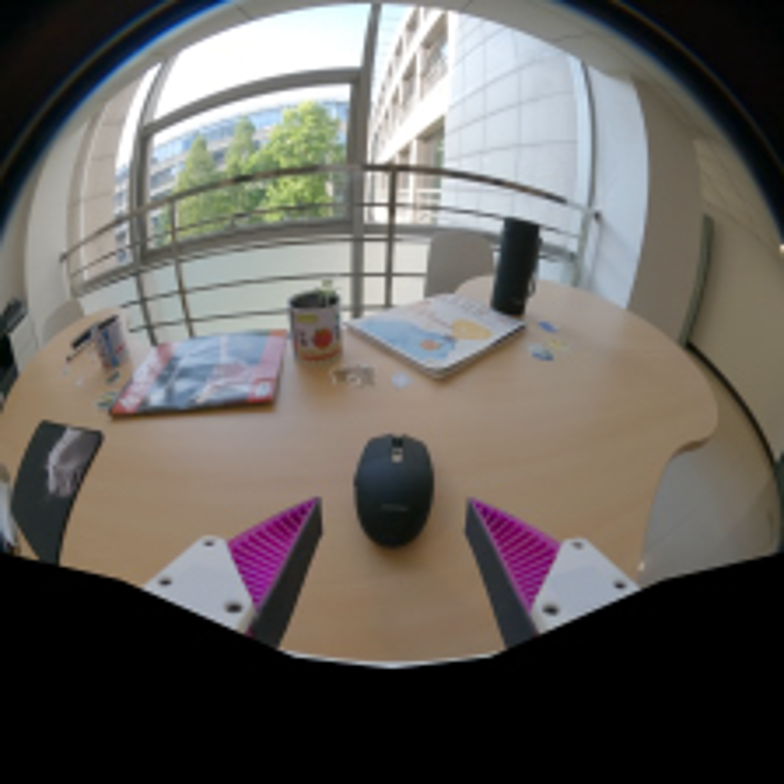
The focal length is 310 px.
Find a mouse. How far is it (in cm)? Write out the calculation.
Location: (393, 484)
Opposite edges: (355, 490), (432, 490)
Apparent size = 432 - 355 = 77 px
Real size ≈ 5.8 cm
Distance = focal length · real size / apparent size = 310 · 5.8 / 77 = 23.4 cm
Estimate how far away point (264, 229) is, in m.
1.447
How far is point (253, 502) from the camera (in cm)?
23.8
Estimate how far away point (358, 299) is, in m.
1.759
